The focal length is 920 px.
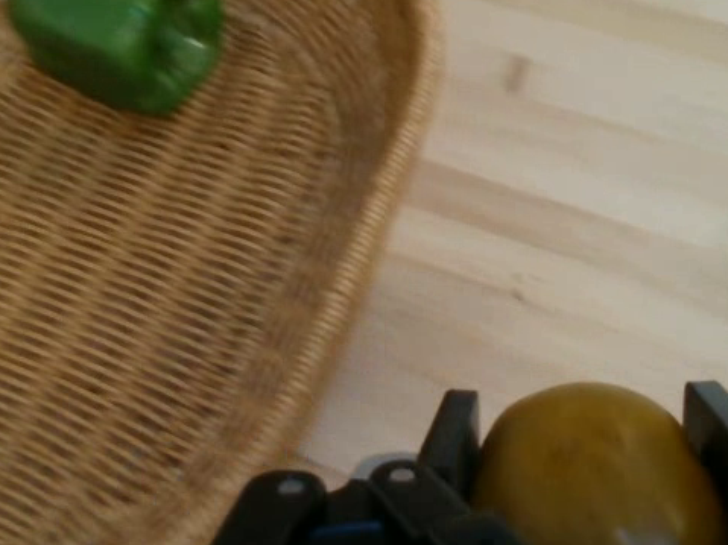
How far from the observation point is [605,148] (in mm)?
401

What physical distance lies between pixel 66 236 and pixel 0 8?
121mm

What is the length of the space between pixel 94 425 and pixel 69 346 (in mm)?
36

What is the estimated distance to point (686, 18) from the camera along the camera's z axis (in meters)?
0.426

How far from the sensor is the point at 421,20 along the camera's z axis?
337 millimetres

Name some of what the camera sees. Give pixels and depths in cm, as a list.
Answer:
- round yellow-brown fruit (601, 478): 14.9 cm
- pepper (120, 11): 36.7 cm

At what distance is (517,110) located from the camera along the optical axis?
414mm

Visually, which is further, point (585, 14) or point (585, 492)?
point (585, 14)

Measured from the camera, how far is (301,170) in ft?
1.303

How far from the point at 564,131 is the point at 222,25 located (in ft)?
0.525

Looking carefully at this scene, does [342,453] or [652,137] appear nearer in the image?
[342,453]

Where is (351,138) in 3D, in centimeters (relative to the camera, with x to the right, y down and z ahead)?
(-0.5, -5.8, 39.8)

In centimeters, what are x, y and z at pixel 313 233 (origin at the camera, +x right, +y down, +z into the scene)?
(-2.1, -1.7, 38.4)

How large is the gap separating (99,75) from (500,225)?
0.585 ft

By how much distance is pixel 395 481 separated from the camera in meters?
0.134

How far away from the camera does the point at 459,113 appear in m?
0.417

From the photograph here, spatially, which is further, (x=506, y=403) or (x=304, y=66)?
(x=304, y=66)

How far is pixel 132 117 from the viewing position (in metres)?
0.418
